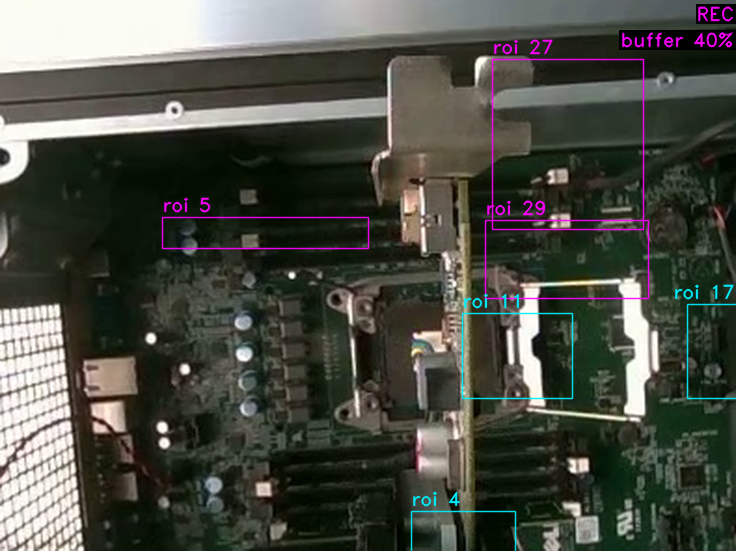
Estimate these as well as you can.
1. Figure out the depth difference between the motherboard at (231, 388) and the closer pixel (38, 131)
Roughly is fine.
15 cm
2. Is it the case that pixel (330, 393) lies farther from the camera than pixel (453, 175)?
yes
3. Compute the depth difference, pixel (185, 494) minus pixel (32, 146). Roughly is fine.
14 cm
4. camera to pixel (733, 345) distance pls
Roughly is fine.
36 cm
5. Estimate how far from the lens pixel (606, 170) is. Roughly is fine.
35 cm
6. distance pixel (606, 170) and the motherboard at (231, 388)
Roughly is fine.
21 cm
